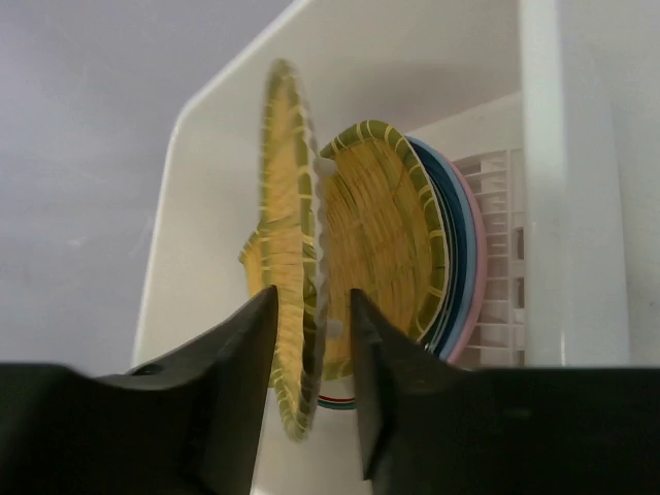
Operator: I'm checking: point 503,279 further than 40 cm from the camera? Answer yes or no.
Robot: No
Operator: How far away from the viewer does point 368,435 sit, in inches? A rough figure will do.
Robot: Approx. 3 in
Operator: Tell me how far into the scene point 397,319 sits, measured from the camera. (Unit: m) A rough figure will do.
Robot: Approx. 0.21 m
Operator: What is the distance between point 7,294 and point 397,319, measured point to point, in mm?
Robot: Approx. 453 mm
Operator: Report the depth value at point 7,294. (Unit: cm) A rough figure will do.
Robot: Approx. 44 cm
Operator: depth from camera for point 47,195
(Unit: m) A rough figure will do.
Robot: Approx. 0.42 m
